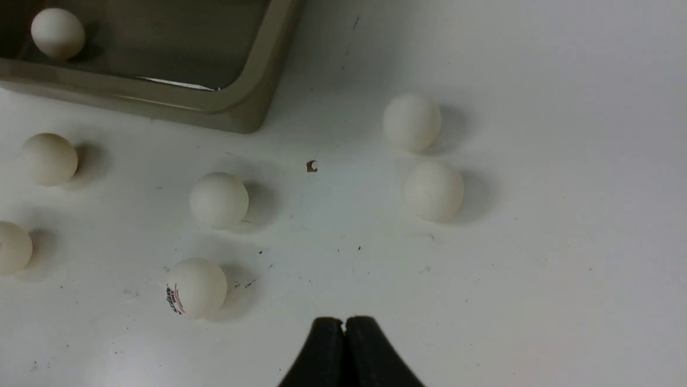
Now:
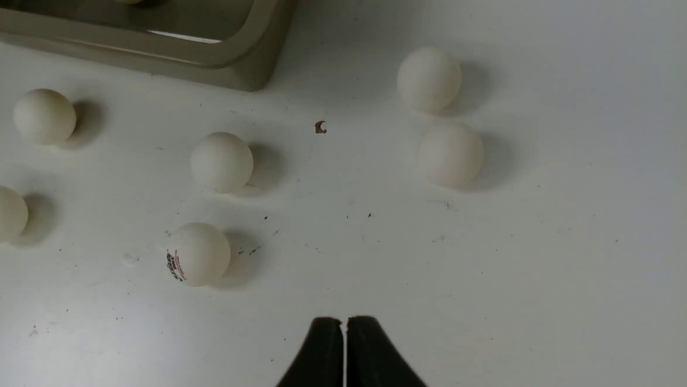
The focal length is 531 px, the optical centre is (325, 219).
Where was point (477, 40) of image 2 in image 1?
[455, 85]
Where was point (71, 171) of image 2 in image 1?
[73, 211]
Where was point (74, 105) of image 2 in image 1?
[76, 148]
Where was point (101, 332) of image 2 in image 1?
[101, 366]
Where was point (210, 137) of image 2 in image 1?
[208, 177]
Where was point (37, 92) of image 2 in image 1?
[41, 136]
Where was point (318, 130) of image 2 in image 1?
[310, 169]
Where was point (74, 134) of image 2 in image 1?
[76, 175]
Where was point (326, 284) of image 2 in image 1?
[319, 315]
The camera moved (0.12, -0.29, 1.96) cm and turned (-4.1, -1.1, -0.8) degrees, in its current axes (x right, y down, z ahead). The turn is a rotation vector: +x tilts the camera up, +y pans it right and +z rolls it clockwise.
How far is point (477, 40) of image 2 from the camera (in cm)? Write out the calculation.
In image 1: (455, 85)
Lens distortion: small
With the camera's turn undone = (455, 85) rotated by (4.1, 1.1, 0.8) degrees = (471, 45)
Shift in x = 471 − 477 = -6 px, too small to triangulate
Estimated depth ≈ 37.4 cm
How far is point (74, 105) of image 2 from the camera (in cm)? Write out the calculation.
In image 1: (76, 148)
Lens distortion: small
With the camera's turn undone = (76, 148) rotated by (4.1, 1.1, 0.8) degrees = (87, 106)
Shift in x = 87 − 74 = 13 px
Pixels from centre = 87 − 325 = -238 px
Depth = (focal length × move right − pixels from centre × move ahead) / shift = (531 × 0.12 − (-238) × 1.96) / 13 = (63.72 − (-466.48)) / 13 = 530.2 / 13 = 40.8 cm
